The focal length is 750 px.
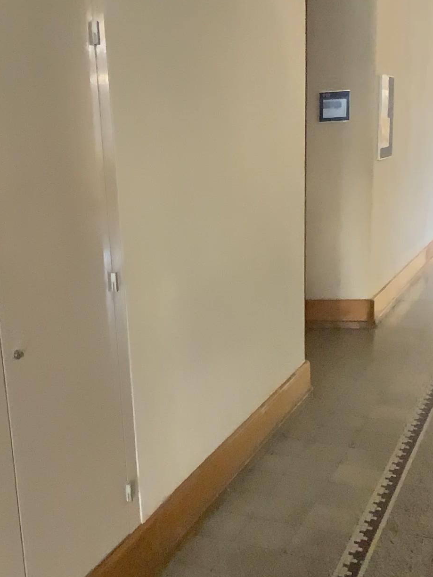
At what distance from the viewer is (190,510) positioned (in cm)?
288

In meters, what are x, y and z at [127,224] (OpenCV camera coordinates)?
(-0.28, -0.20, 2.39)

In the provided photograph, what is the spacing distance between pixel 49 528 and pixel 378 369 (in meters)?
3.06

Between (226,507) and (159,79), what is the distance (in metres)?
1.69

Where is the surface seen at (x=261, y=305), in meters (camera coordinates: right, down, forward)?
(0.21, 0.08, 3.52)

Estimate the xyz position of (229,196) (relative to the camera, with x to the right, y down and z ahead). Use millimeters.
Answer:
(54, -383, 3154)

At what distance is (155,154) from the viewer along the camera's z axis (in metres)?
2.56

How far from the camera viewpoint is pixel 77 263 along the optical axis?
2.12 meters

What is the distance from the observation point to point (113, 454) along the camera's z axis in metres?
2.36

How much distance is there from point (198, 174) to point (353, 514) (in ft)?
4.84

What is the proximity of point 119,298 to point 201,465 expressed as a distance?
0.97m

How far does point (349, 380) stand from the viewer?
4.54 m

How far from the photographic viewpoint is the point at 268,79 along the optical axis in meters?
3.41

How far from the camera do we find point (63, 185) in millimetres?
2045

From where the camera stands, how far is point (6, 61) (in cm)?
181

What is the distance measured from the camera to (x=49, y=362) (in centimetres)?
201
